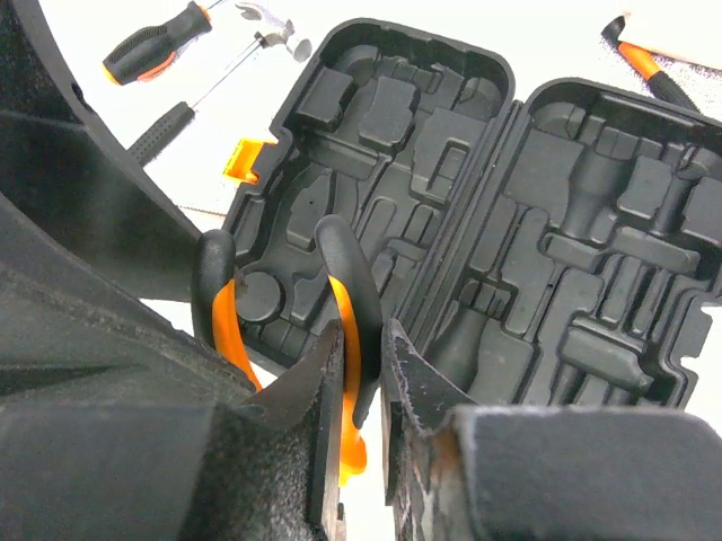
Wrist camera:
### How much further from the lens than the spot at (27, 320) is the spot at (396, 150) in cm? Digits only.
22.8

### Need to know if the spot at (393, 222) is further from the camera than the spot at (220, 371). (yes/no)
Yes

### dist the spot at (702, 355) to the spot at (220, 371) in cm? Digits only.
29.0

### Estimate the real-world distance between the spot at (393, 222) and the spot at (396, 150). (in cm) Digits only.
5.0

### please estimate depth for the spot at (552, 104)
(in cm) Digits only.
29.9

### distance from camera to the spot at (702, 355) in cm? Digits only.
26.8

